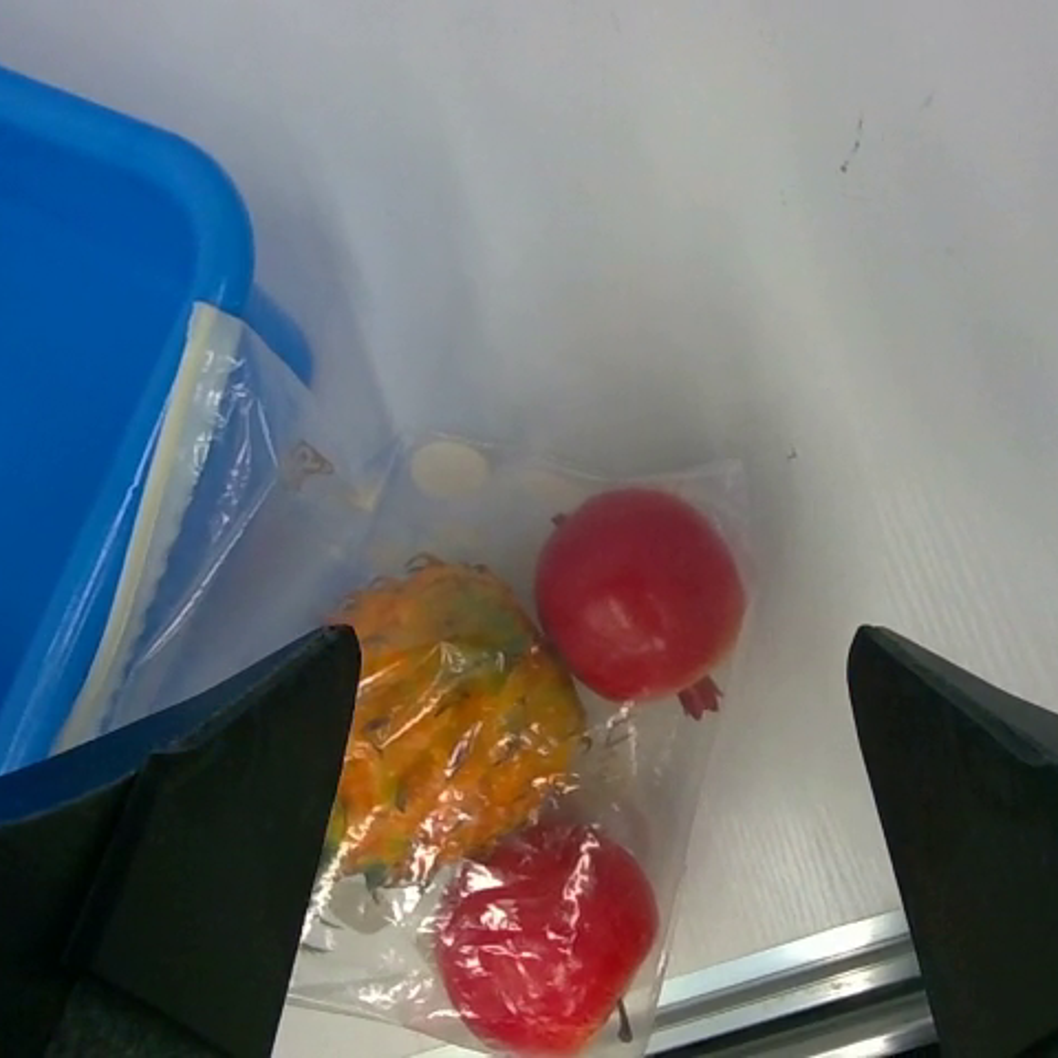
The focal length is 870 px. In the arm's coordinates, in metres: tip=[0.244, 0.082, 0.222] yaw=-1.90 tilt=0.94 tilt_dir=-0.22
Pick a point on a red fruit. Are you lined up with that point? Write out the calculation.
Red fruit: at (549, 924)
Where the gripper would land if lowered straight down: (668, 624)
Offset right in the picture ≈ -0.042 m
Offset up in the picture ≈ -0.101 m
Picture right, in the arm's axes = (cos(yaw), sin(yaw)) = (cos(-1.90), sin(-1.90)) = (-0.323, -0.946)
Picture up, in the arm's axes = (-sin(yaw), cos(yaw)) = (0.946, -0.323)
Move = offset right × picture right + offset up × picture up = -0.042 × (-0.323, -0.946) + (-0.101) × (0.946, -0.323) = (-0.082, 0.072) m
New position = tip + move = (0.244, 0.082) + (-0.082, 0.072) = (0.162, 0.154) m
Length of the move = √((-0.082)² + 0.072²) = 0.109 m
Lined up (within 0.02 m)? 0.109 ≥ 0.02, so no
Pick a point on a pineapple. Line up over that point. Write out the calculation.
Pineapple: at (466, 721)
Where the gripper would land if lowered straight down: (668, 624)
Offset right in the picture ≈ -0.062 m
Offset up in the picture ≈ -0.030 m
Picture right, in the arm's axes = (cos(yaw), sin(yaw)) = (cos(-1.90), sin(-1.90)) = (-0.323, -0.946)
Picture up, in the arm's axes = (-sin(yaw), cos(yaw)) = (0.946, -0.323)
Move = offset right × picture right + offset up × picture up = -0.062 × (-0.323, -0.946) + (-0.030) × (0.946, -0.323) = (-0.008, 0.068) m
New position = tip + move = (0.244, 0.082) + (-0.008, 0.068) = (0.236, 0.150) m
Length of the move = √((-0.008)² + 0.068²) = 0.068 m
Lined up already (within 0.02 m)? 0.068 ≥ 0.02, so no
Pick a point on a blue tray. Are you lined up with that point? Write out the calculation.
Blue tray: at (7, 362)
Where the gripper would land if lowered straight down: (668, 624)
Offset right in the picture ≈ -0.310 m
Offset up in the picture ≈ 0.120 m
Picture right, in the arm's axes = (cos(yaw), sin(yaw)) = (cos(-1.90), sin(-1.90)) = (-0.323, -0.946)
Picture up, in the arm's axes = (-sin(yaw), cos(yaw)) = (0.946, -0.323)
Move = offset right × picture right + offset up × picture up = -0.310 × (-0.323, -0.946) + 0.120 × (0.946, -0.323) = (0.214, 0.254) m
New position = tip + move = (0.244, 0.082) + (0.214, 0.254) = (0.458, 0.336) m
Length of the move = √(0.214² + 0.254²) = 0.332 m
Lined up (within 0.02 m)? 0.332 ≥ 0.02, so no
